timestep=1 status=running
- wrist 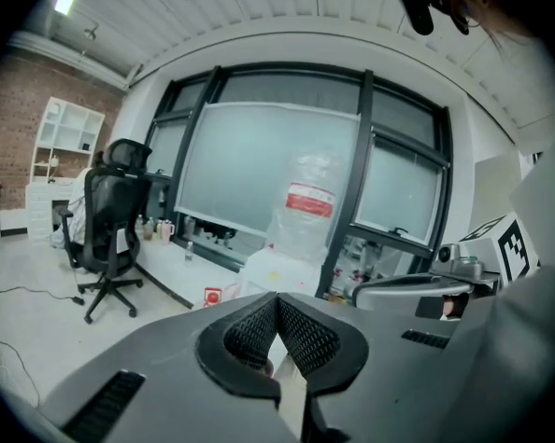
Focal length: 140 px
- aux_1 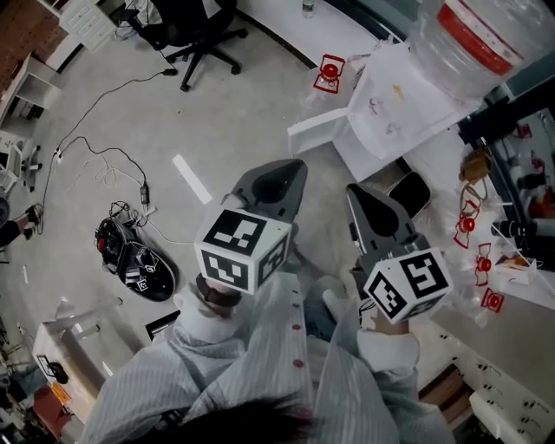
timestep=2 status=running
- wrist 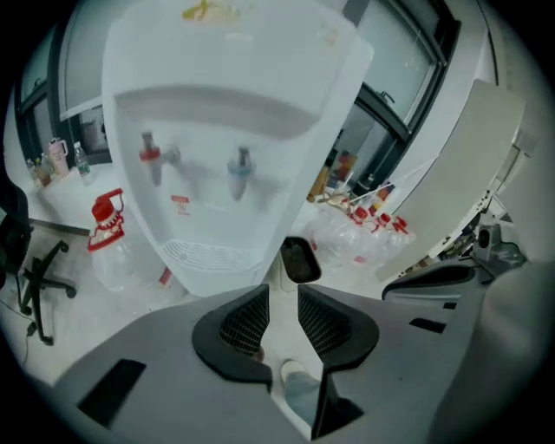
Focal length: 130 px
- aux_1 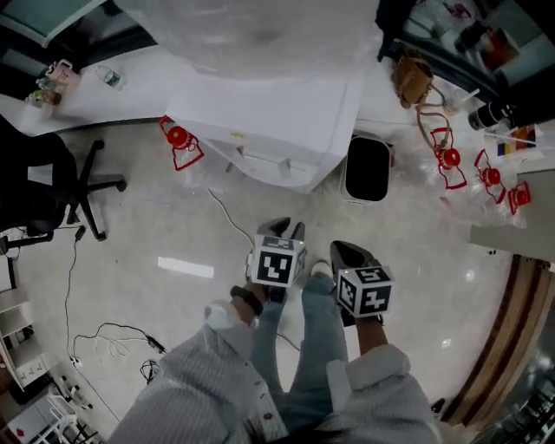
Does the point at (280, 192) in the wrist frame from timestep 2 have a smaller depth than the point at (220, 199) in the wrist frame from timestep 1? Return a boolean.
true

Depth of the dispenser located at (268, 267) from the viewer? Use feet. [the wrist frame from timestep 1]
1.7

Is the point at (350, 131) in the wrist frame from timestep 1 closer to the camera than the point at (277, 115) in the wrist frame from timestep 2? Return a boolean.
false

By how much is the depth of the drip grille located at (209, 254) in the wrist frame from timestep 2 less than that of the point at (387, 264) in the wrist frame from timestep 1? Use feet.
3.3

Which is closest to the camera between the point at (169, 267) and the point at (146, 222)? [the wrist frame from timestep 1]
point at (169, 267)

